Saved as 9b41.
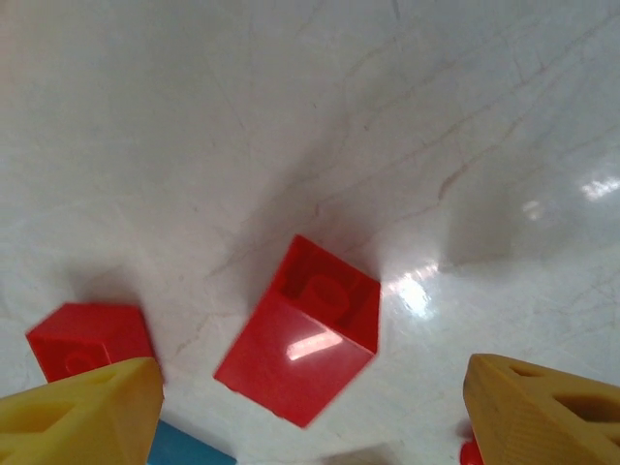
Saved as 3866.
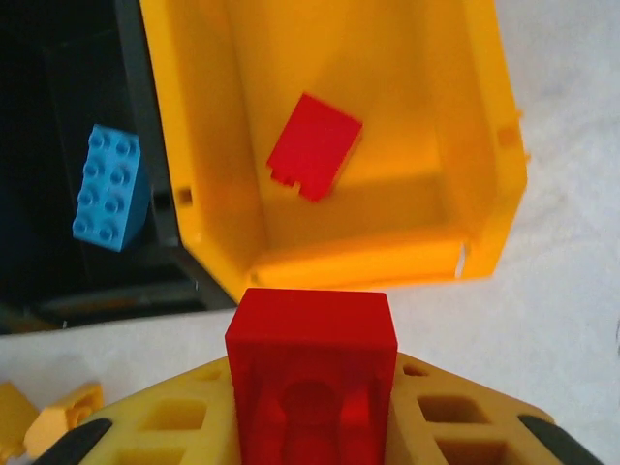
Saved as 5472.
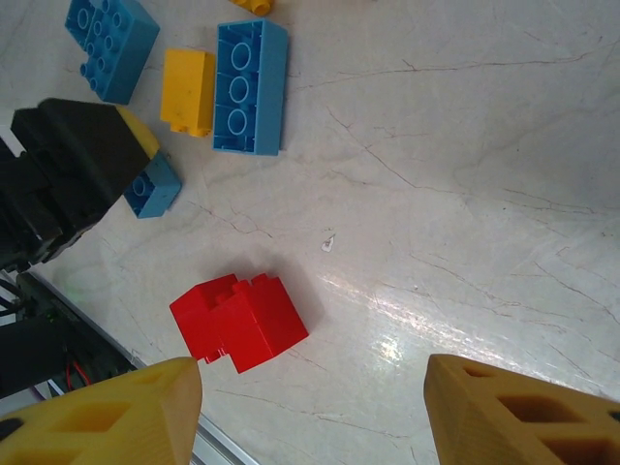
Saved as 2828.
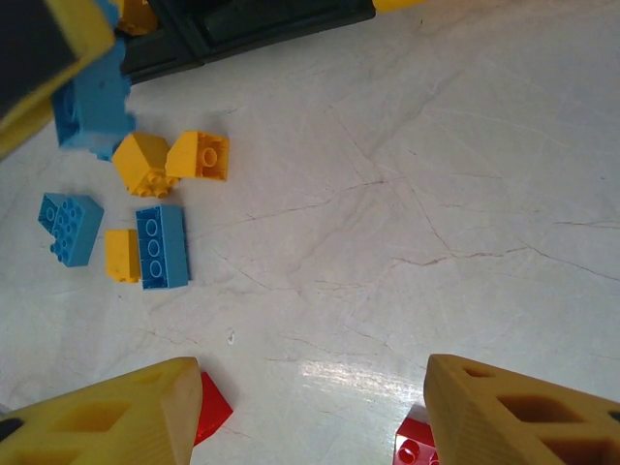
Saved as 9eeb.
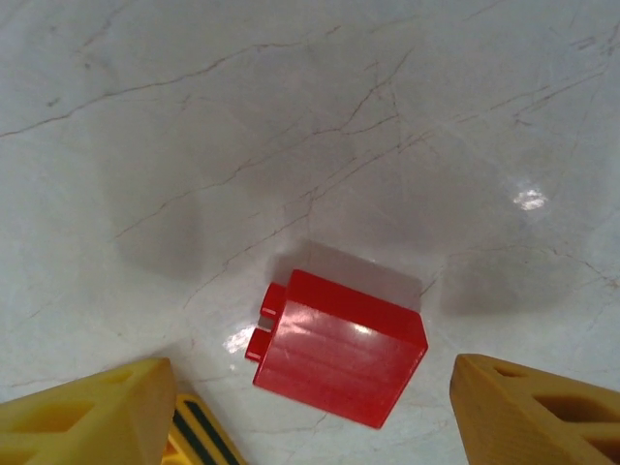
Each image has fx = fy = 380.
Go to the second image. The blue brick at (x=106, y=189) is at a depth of twenty-one centimetres.
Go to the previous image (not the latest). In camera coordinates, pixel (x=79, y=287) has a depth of thirty-nine centimetres.
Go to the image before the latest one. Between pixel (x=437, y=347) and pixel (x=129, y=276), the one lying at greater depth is pixel (x=129, y=276).
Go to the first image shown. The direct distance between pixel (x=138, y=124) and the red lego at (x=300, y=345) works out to eight centimetres.
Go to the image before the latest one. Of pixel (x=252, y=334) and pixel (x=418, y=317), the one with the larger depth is pixel (x=252, y=334).
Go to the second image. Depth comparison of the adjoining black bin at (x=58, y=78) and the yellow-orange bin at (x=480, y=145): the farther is the adjoining black bin.
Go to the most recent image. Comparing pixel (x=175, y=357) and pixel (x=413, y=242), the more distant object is pixel (x=175, y=357).
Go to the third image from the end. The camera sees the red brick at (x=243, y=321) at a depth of twenty centimetres.
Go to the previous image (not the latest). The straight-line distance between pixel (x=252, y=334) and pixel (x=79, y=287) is twenty-three centimetres.
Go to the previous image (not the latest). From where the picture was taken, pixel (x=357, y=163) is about twenty-three centimetres away.
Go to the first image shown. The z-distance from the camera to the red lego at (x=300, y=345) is ten centimetres.
